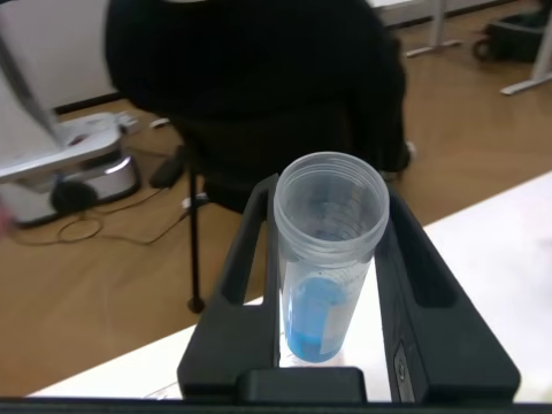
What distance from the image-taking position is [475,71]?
2558 millimetres

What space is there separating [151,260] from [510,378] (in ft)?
5.09

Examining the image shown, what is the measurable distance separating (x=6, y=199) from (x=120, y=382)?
166.6 cm

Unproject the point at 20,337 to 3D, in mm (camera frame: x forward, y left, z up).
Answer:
(1289, 871, -445)

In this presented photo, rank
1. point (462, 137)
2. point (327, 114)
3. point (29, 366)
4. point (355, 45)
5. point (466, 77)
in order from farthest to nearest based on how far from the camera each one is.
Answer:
point (466, 77) → point (462, 137) → point (29, 366) → point (327, 114) → point (355, 45)

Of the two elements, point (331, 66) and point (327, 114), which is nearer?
point (331, 66)

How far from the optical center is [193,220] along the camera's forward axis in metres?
1.17

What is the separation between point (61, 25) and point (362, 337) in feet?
9.96

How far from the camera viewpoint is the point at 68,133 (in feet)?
5.96

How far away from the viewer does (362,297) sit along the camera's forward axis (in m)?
0.41

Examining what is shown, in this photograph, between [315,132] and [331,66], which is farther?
[315,132]

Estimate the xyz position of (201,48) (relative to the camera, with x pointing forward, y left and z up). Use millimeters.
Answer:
(640, 127, 272)

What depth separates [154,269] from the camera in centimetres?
147.0

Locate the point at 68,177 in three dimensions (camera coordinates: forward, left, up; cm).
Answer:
(170.9, 93.9, 13.3)

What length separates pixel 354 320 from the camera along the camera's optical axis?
0.39m

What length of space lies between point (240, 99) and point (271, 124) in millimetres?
95

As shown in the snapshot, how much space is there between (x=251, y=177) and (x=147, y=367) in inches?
24.89

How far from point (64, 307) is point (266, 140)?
1.04 metres

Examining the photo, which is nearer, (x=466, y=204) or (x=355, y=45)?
(x=355, y=45)

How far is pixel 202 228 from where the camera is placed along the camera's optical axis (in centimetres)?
164.0

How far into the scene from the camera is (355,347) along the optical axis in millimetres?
364

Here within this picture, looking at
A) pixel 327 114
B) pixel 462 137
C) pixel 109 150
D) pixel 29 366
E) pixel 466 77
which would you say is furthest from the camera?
pixel 466 77

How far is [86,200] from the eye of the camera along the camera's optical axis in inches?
70.04
